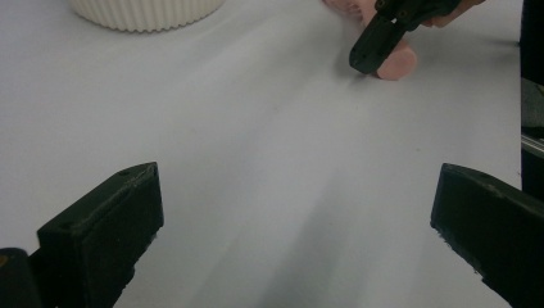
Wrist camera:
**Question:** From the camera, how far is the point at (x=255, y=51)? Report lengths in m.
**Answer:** 0.240 m.

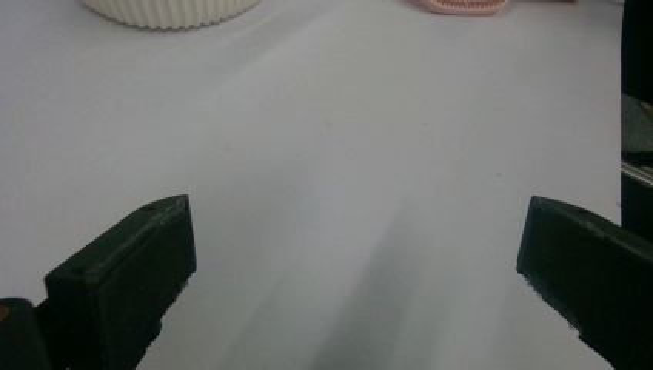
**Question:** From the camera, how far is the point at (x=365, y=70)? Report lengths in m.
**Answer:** 0.239 m.

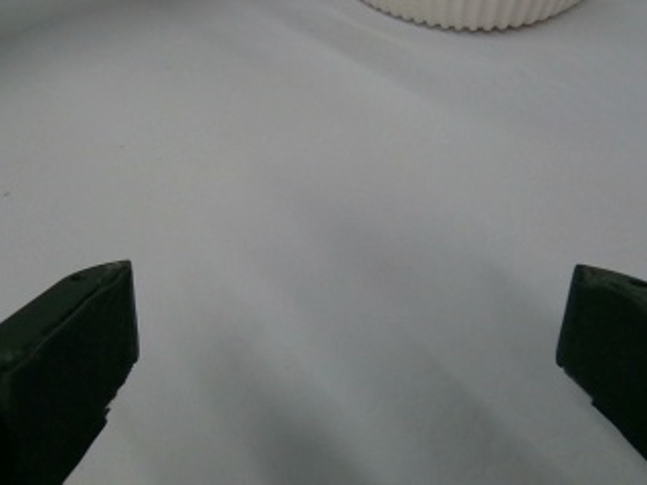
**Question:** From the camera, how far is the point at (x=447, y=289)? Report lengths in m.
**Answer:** 0.141 m.

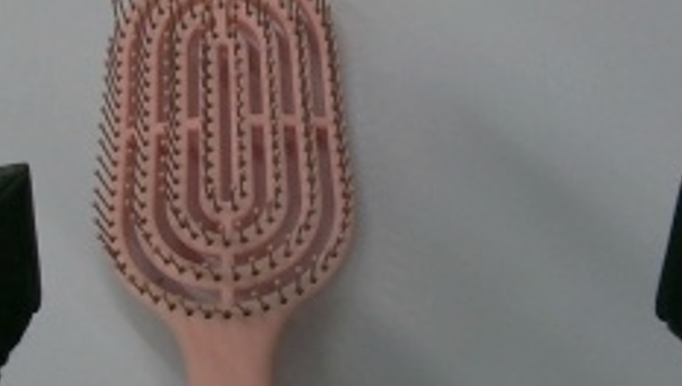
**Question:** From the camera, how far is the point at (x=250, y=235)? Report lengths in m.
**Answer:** 0.169 m.

